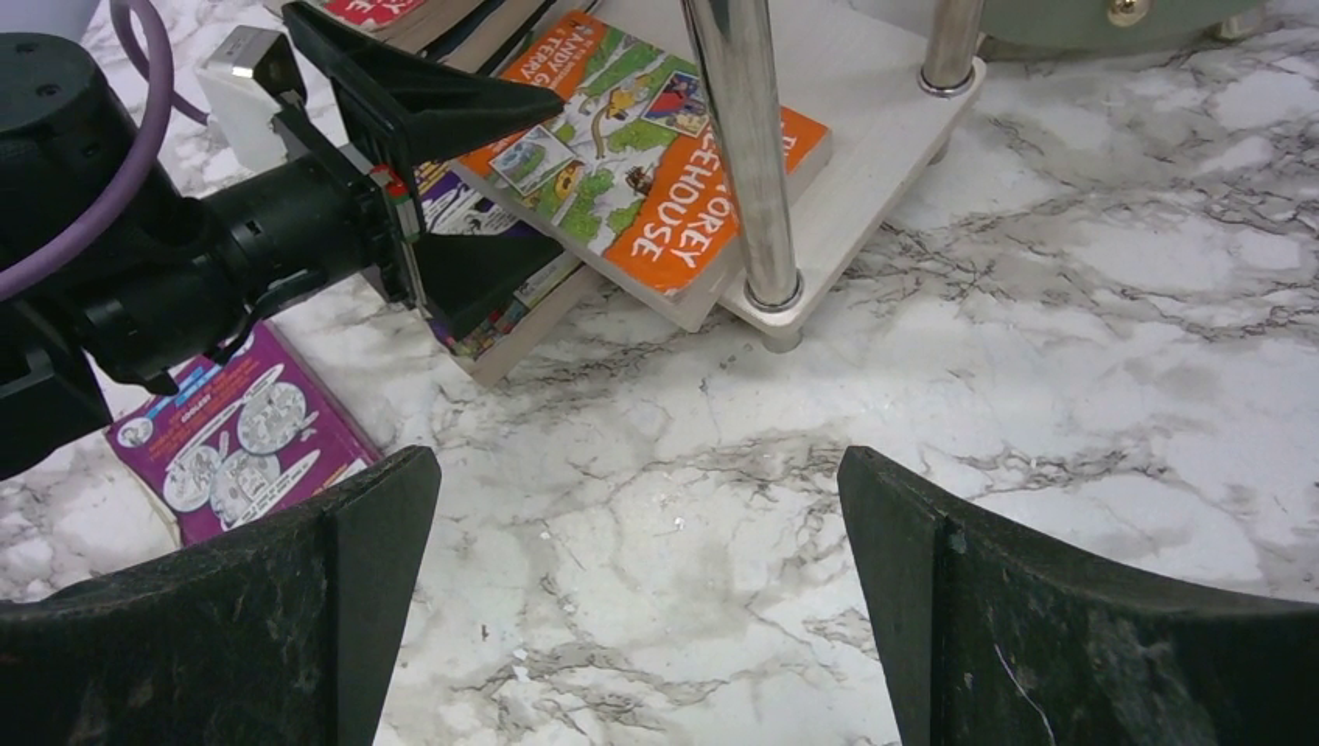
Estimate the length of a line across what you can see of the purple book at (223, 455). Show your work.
Real size: about 12.7 cm
Edges: (162, 500), (320, 384)
Size in pixels = sqrt((320 - 162)^2 + (500 - 384)^2) = 196 px
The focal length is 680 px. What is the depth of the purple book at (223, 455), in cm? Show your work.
Depth = focal length * real size / size in pixels = 680 * 12.7 / 196 = 44.1 cm
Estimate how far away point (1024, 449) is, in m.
0.361
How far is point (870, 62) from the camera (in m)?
0.391
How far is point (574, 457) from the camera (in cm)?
41.9
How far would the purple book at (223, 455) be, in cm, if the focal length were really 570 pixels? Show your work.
Depth = focal length * real size / size in pixels = 570 * 12.7 / 196 = 36.9 cm
